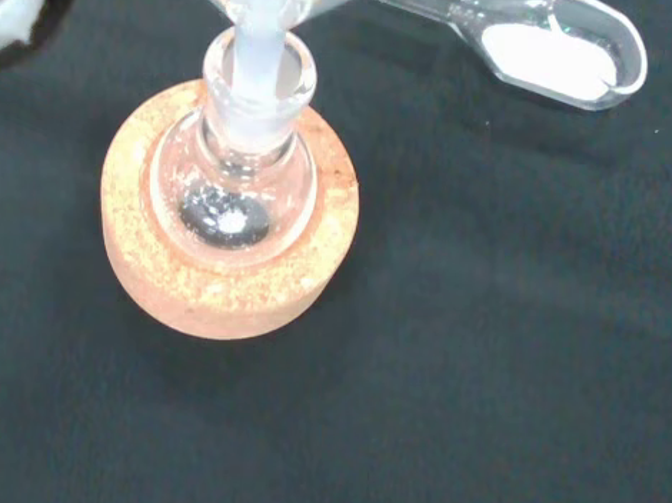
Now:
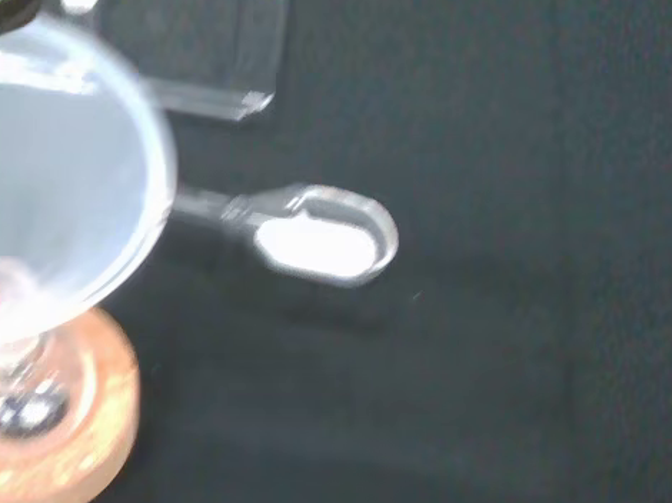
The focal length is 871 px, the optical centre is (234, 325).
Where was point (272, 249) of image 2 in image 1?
[497, 58]
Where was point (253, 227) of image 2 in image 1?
[480, 27]
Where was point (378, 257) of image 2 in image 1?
[621, 80]
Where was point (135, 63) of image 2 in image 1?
out of view
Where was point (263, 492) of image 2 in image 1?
[475, 333]
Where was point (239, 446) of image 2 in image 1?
[450, 280]
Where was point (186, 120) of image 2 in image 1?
out of view
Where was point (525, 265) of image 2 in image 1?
out of view
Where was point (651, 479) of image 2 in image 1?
out of view
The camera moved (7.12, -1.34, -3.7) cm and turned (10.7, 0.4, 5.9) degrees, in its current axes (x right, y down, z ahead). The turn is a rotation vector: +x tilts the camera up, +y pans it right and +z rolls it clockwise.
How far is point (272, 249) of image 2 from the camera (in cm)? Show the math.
Match in image 1: (497, 58)
Lens distortion: small
With the camera's turn undone = (497, 58) rotated by (-10.7, -0.4, -5.9) degrees = (460, 204)
Disparity in x = 460 − 272 = 188 px
Pixels from centre = 460 − 234 = 226 px
Depth = (focal length × move right − pixels from centre × move ahead) / disparity = (871 × 7.12 − 226 × (-3.7)) / 188 = (6201.52 − (-836.2)) / 188 = 7037.72 / 188 = 37.4 cm
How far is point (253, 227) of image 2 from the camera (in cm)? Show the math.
Match in image 1: (480, 27)
Lens distortion: small
With the camera's turn undone = (480, 27) rotated by (-10.7, -0.4, -5.9) degrees = (440, 178)
Disparity in x = 440 − 253 = 187 px
Pixels from centre = 440 − 234 = 206 px
Depth = (focal length × move right − pixels from centre × move ahead) / disparity = (871 × 7.12 − 206 × (-3.7)) / 187 = (6201.52 − (-762.2)) / 187 = 6963.72 / 187 = 37.2 cm
